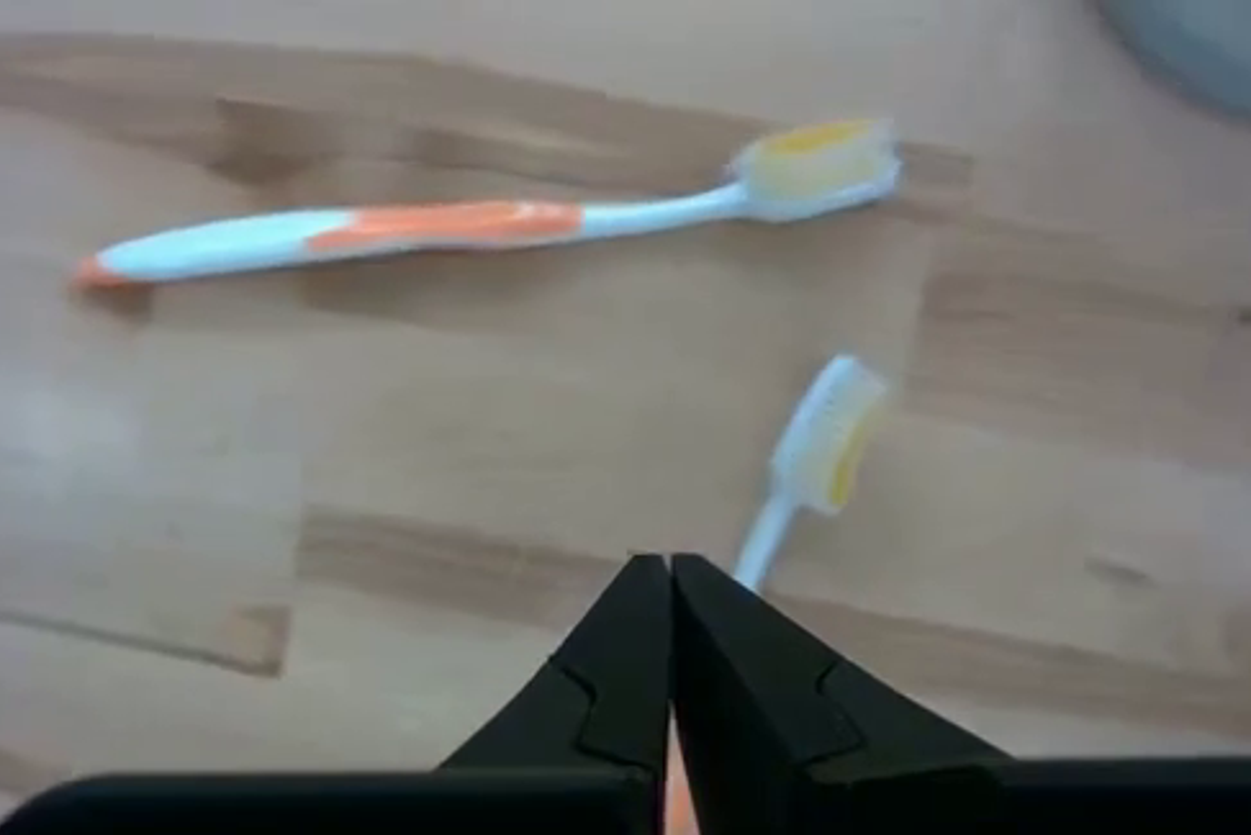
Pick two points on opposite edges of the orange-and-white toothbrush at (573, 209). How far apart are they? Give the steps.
True span ≈ 17.9 cm
Edge pixels: (107, 285), (898, 157)
Apparent span = √((898 − 107)² + (285 − 157)²) = 801 px
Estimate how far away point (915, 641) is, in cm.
18.4
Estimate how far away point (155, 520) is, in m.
0.198
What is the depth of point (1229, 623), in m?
0.179
